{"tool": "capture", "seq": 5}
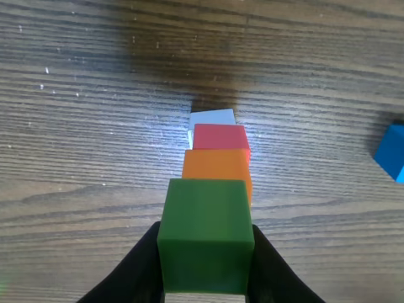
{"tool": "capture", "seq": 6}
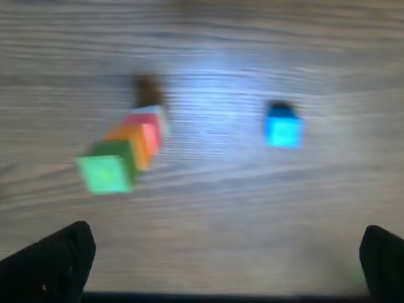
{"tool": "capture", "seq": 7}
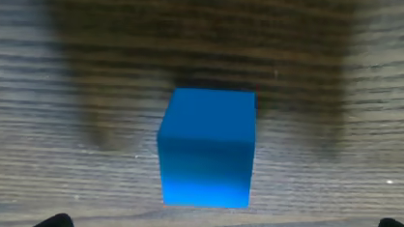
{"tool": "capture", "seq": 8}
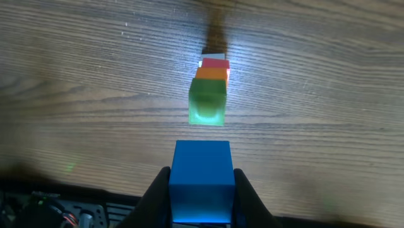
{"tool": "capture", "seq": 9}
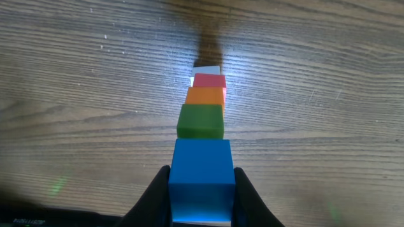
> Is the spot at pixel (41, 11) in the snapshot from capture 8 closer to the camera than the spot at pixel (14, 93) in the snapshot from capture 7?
No
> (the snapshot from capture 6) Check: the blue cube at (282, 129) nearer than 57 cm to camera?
Yes
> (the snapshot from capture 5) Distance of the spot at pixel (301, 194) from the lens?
Roughly 19.7 cm
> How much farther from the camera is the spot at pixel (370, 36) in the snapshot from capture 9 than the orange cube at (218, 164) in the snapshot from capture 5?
7.0 cm
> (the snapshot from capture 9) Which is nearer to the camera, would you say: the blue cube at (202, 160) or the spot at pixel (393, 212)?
The blue cube at (202, 160)
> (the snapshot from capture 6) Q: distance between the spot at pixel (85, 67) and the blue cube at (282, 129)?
Roughly 18.3 cm
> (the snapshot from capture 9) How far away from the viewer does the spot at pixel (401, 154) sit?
Roughly 24.8 cm
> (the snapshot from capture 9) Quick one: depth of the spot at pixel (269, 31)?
Roughly 18.4 cm
